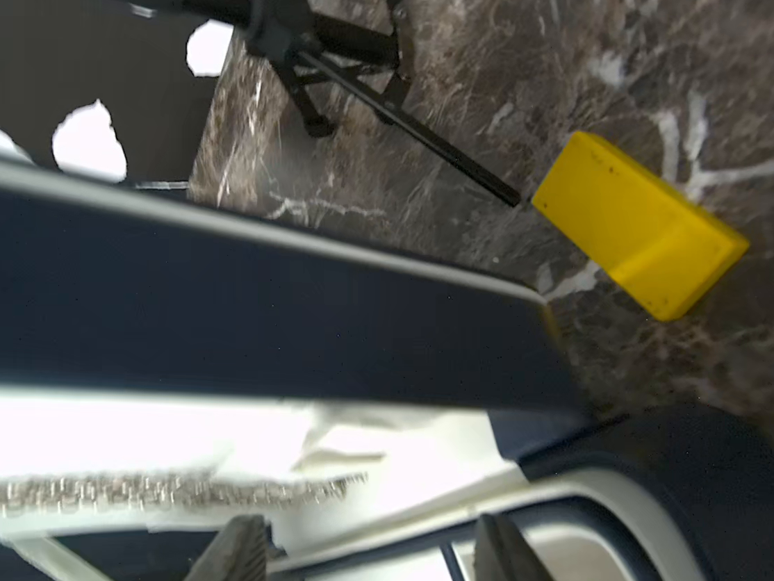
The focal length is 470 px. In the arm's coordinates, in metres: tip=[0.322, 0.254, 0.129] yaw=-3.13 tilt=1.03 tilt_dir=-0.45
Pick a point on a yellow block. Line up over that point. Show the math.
Yellow block: at (640, 226)
Going straight down, the gripper lands at: (506, 473)
Error right in the picture: about 0.002 m
Error up in the picture: about 0.059 m
Picture right, in the arm's axes = (cos(yaw), sin(yaw)) = (cos(-3.13), sin(-3.13)) = (-1.000, -0.012)
Picture up, in the arm's axes = (-sin(yaw), cos(yaw)) = (0.012, -1.000)
Move = error right * picture right + error up * picture up = 0.002 * (-1.000, -0.012) + 0.059 * (0.012, -1.000) = (-0.001, -0.059) m
Goal = tip + move = (0.322, 0.254) + (-0.001, -0.059) = (0.321, 0.195) m
Distance to move = sqrt((-0.001)^2 + (-0.059)^2) = 0.059 m
Lined up already (within 0.02 m)? 0.059 >= 0.02, so no
